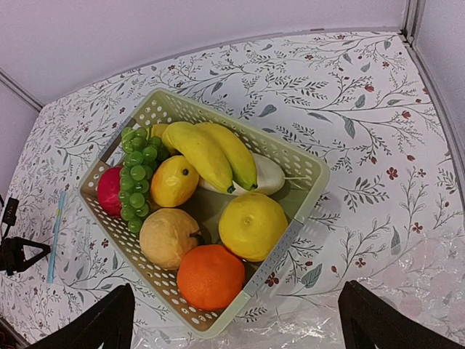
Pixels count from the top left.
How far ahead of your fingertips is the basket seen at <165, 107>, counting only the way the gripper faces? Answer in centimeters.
33.3 centimeters
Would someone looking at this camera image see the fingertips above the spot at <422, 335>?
Yes
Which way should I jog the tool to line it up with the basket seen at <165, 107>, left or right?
Left
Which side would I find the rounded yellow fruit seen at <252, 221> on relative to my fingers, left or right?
Right
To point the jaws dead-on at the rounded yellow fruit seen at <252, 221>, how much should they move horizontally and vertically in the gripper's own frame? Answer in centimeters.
1.8 centimeters right / 5.8 centimeters down
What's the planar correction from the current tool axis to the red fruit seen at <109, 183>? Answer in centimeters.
17.3 centimeters left / 6.0 centimeters down
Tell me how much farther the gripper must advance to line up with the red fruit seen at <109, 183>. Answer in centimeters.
21.9 centimeters
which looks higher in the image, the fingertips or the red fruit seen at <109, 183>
The red fruit seen at <109, 183>
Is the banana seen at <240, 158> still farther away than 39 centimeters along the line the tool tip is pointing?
No
